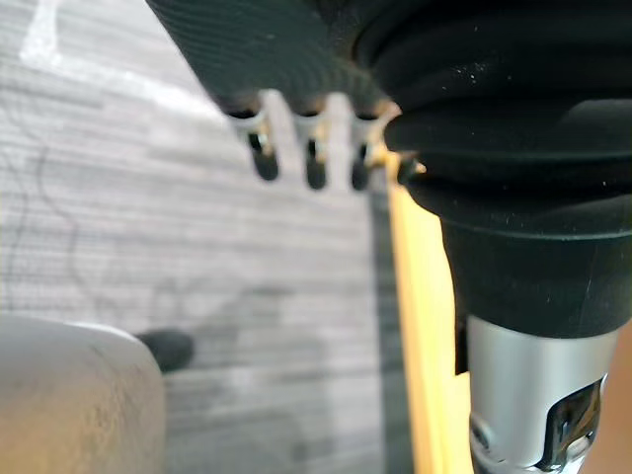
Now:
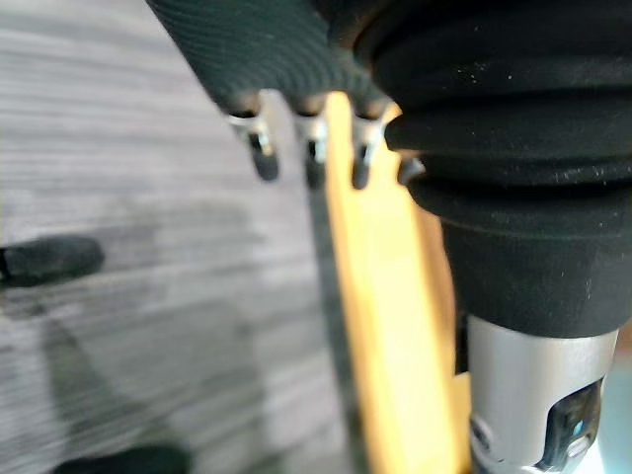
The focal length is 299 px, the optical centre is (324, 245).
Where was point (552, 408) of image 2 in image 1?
on the gripper
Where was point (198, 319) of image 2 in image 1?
[258, 428]
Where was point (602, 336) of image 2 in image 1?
on the gripper
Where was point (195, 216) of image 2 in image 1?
[271, 319]
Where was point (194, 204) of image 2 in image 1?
[272, 308]
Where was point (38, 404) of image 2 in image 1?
out of view
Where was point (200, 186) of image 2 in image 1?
[280, 291]
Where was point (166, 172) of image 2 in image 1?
[254, 277]
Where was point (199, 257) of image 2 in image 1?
[269, 360]
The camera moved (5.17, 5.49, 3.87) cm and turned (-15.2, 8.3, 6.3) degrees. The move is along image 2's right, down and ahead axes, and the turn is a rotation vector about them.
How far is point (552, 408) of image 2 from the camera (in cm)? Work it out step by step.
Match in image 1: it moves with the camera, so can't triangulate
Depth by eye ~ 8.1 cm
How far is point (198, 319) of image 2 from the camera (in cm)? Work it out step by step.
Match in image 1: (258, 428)
Lens distortion: small
Without the rotation = (258, 428) rotated by (15.2, -8.3, -6.3) degrees = (236, 344)
Shift in x = 236 - 198 = 38 px
Pixels from centre = 236 - 324 = -88 px
Depth = (focal length * move right - pixels from centre * move ahead) / shift = (299 * 5.17 - (-88) * 3.87) / 38 = (1545.83 - (-340.56)) / 38 = 1886.39 / 38 = 49.6 cm
